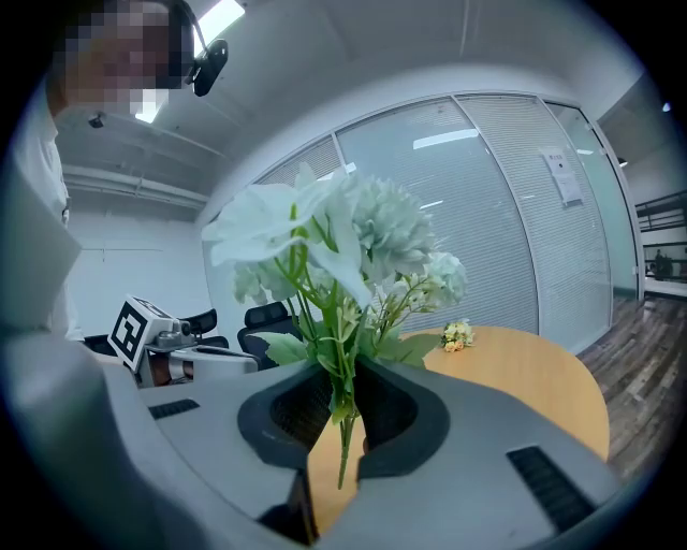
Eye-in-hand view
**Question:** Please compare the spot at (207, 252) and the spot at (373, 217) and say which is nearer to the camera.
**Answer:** spot at (373, 217)

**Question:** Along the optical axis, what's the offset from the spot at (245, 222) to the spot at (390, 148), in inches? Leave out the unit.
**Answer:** 36.1

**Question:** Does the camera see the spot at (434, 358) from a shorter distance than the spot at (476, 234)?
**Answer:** yes

